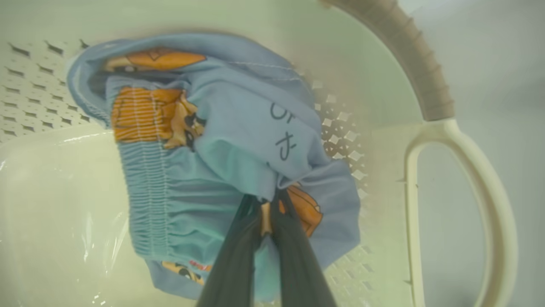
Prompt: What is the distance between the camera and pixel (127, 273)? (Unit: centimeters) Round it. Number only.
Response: 18

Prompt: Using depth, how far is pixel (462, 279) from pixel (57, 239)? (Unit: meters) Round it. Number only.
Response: 0.44

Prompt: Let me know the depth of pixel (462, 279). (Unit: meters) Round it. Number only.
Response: 0.25

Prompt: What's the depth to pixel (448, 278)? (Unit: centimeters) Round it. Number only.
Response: 25

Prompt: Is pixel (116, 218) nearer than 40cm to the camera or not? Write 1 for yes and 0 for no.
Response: 1

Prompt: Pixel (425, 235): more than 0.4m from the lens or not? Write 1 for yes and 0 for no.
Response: 0

